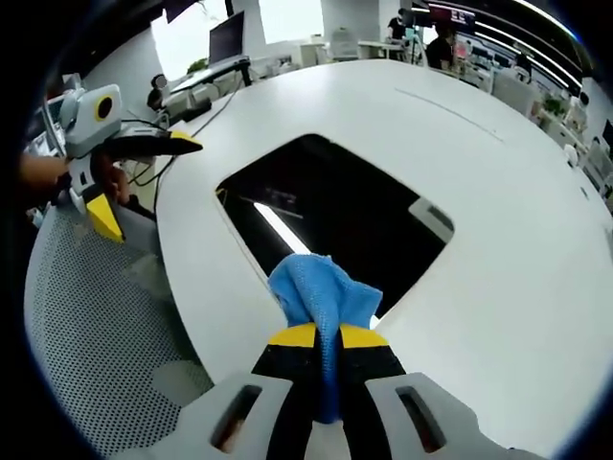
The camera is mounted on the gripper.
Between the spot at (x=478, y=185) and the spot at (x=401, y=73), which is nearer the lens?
The spot at (x=478, y=185)
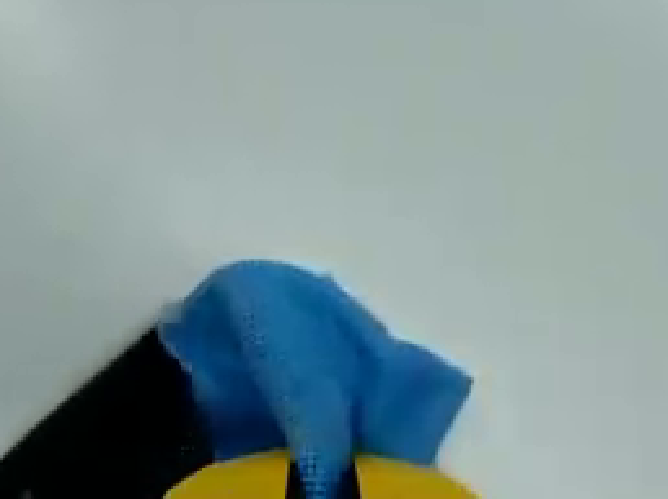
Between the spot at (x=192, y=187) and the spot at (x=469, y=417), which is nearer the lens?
The spot at (x=469, y=417)
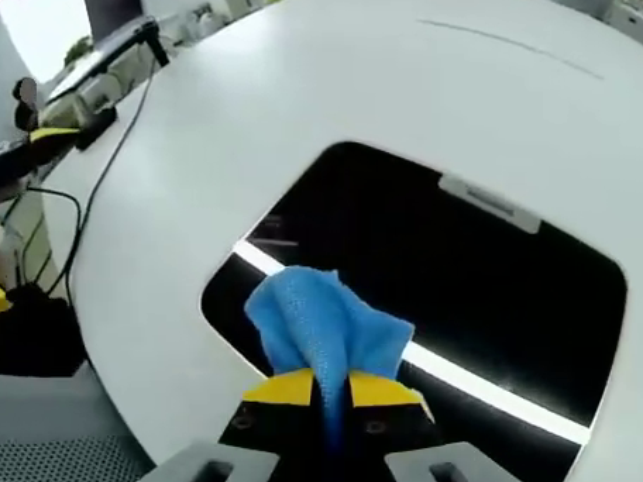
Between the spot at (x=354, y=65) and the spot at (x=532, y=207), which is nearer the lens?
The spot at (x=532, y=207)
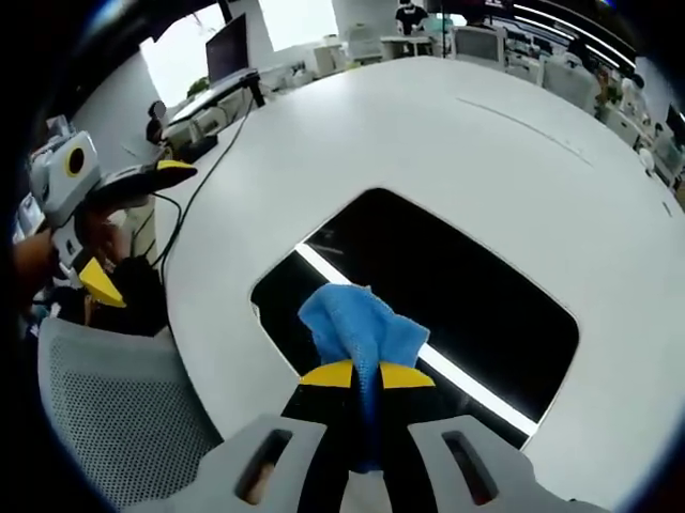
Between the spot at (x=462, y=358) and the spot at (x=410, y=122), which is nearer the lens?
The spot at (x=462, y=358)
